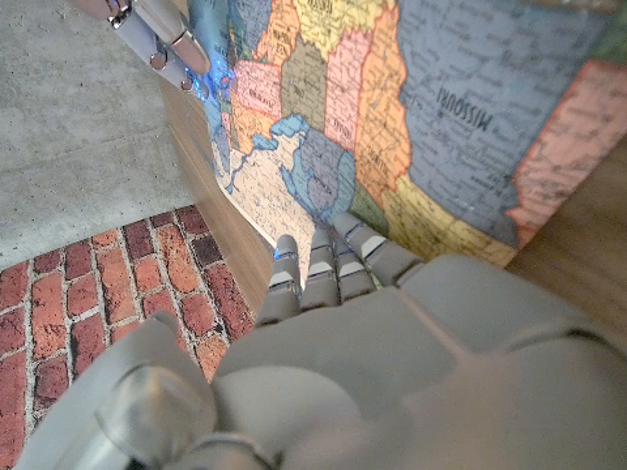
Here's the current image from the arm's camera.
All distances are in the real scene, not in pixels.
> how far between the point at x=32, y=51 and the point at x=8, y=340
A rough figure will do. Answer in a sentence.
I'd say 50 centimetres.
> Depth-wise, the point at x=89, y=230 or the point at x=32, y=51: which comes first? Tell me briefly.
The point at x=32, y=51, it seems.
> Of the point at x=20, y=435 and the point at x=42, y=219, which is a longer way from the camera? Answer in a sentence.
The point at x=42, y=219 is the farther one.
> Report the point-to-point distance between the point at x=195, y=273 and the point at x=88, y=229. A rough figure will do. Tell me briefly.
Just about 32 centimetres.
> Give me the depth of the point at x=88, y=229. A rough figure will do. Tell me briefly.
Roughly 68 centimetres from the viewpoint.
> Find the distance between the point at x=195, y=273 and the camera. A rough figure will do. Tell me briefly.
About 65 centimetres from the camera.
